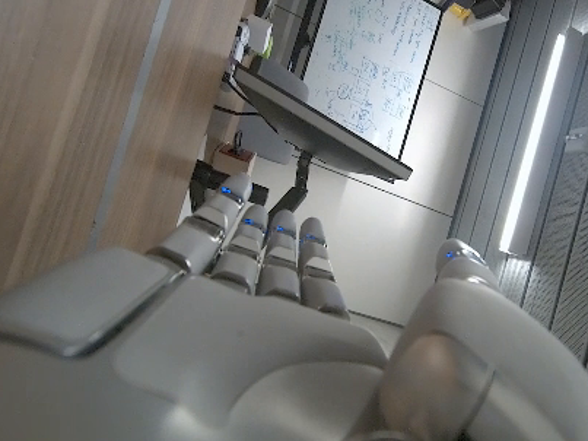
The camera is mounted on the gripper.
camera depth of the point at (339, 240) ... 233.1 centimeters
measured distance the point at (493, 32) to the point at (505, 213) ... 138.7 centimeters
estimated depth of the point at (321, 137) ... 62.7 centimeters
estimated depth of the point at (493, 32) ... 224.5 centimeters
